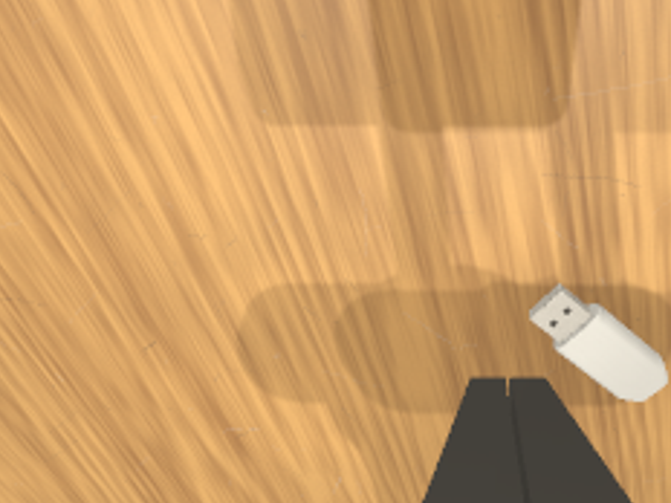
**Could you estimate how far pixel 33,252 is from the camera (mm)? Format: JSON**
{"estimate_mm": 175}

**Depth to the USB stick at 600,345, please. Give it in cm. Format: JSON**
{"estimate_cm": 14.0}

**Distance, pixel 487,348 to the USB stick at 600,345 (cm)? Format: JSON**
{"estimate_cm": 3.3}

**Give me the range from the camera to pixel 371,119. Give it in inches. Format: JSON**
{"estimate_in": 5.4}

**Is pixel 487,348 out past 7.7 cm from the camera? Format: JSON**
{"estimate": true}

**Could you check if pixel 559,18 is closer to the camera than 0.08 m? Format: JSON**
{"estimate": false}

